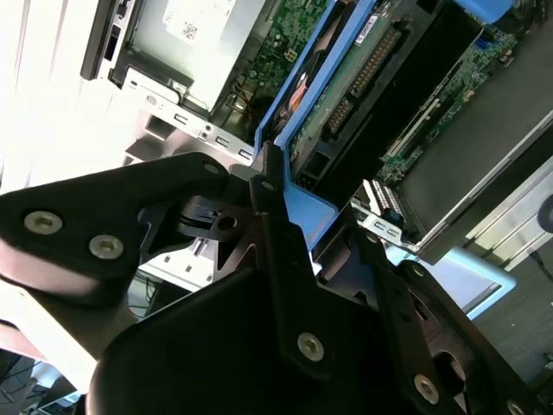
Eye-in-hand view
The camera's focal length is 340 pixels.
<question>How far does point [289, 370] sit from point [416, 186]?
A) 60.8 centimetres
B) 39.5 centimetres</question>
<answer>B)</answer>
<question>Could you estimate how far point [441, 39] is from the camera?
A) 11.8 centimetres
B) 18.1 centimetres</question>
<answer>A)</answer>
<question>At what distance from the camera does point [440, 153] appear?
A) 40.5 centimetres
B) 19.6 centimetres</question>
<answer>A)</answer>
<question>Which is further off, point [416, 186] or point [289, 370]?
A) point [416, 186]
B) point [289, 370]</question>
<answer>A)</answer>
